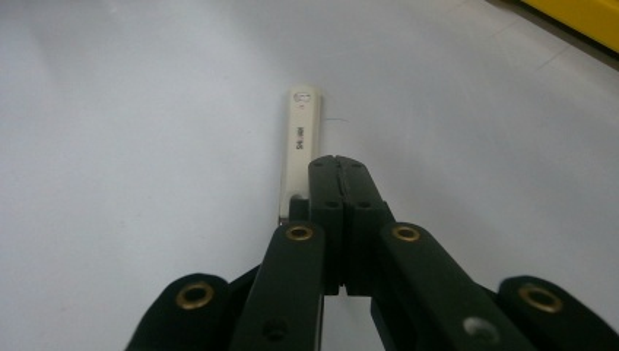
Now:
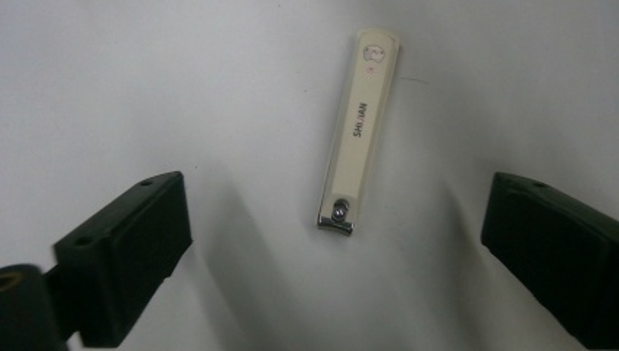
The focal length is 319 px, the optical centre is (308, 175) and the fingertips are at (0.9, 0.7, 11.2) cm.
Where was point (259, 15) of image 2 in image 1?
[210, 83]
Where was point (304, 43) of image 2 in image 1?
[247, 99]
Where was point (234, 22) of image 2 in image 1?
[189, 89]
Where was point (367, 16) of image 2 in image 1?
[294, 79]
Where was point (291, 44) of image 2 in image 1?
[237, 101]
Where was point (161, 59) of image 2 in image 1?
[122, 117]
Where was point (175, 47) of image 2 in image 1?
[137, 108]
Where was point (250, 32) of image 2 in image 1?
[203, 95]
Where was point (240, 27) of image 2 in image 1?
[194, 91]
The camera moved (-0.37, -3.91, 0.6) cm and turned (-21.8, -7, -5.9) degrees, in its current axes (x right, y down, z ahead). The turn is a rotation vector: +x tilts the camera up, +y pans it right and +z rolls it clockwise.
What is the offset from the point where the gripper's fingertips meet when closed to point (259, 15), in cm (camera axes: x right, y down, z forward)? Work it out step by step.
In image 1: (210, 83)
Lens distortion: small
Corrected for the turn = (210, 83) rotated by (21.8, 7, 5.9) degrees = (254, -78)
Shift in y = -78 - 15 = -93 px
Pixels from centre = -78 - 175 = -253 px
Depth = (focal length * move down - pixels from centre * move ahead) / shift = (319 * (-3.91) - (-253) * 0.6) / (-93) = (-1247.29 - (-151.8)) / (-93) = -1095.49 / (-93) = 11.8 cm
Right of the camera = (x - centre x) * depth / focal length = (259 - 308) * 11.8 / 319 = -1.8 cm
Down from the camera = (y - centre y) * depth / focal length = (15 - 175) * 11.8 / 319 = -5.9 cm
Offset = (right, down, depth) - fingertips = (-1.8, -5.9, 11.8) - (0.9, 0.7, 11.2) = (-2.7, -6.6, 0.6) cm
Between the fingers? no
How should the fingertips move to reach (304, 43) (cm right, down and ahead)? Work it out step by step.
In image 1: (247, 99)
Lens distortion: small
Corrected for the turn = (247, 99) rotated by (21.8, 7, 5.9) degrees = (296, -53)
Shift in y = -53 - 43 = -96 px
Pixels from centre = -53 - 175 = -228 px
Depth = (focal length * move down - pixels from centre * move ahead) / shift = (319 * (-3.91) - (-228) * 0.6) / (-96) = (-1247.29 - (-136.8)) / (-96) = -1110.49 / (-96) = 11.6 cm
Right of the camera = (x - centre x) * depth / focal length = (304 - 308) * 11.6 / 319 = -0.1 cm
Down from the camera = (y - centre y) * depth / focal length = (43 - 175) * 11.6 / 319 = -4.8 cm
Offset = (right, down, depth) - fingertips = (-0.1, -4.8, 11.6) - (0.9, 0.7, 11.2) = (-1.0, -5.5, 0.4) cm
Between the fingers? no
